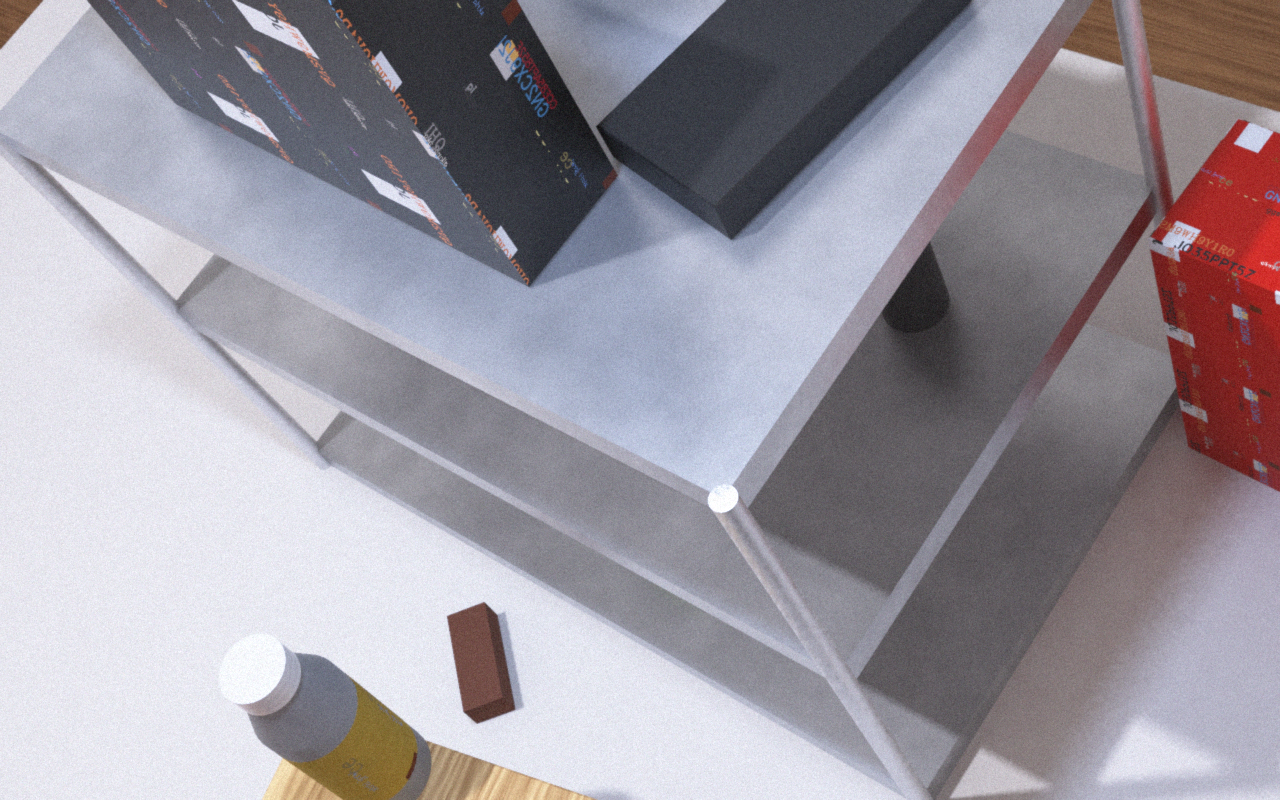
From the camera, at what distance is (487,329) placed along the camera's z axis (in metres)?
0.672

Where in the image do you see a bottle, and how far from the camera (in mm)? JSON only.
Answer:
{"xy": [324, 722], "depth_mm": 751}

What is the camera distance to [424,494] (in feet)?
3.396

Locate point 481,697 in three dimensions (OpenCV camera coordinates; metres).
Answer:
(-0.082, 0.155, 0.956)

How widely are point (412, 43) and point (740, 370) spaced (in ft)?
0.506

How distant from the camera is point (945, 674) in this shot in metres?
0.877

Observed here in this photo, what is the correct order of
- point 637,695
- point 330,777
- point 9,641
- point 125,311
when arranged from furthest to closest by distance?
point 125,311 > point 9,641 > point 637,695 > point 330,777

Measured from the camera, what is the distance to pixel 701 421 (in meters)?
0.620

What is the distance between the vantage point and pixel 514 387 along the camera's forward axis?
0.654 m

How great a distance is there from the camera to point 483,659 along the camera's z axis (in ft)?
3.173

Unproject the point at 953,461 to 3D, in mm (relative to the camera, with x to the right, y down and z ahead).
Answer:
(129, 25, 756)

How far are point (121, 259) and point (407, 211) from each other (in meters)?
0.276

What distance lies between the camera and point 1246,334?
776mm

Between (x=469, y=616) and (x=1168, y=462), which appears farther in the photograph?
(x=469, y=616)

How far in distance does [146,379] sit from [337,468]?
17.5 cm

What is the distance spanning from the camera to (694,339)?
2.094 feet

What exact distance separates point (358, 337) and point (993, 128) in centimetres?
36.8

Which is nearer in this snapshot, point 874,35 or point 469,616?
point 874,35
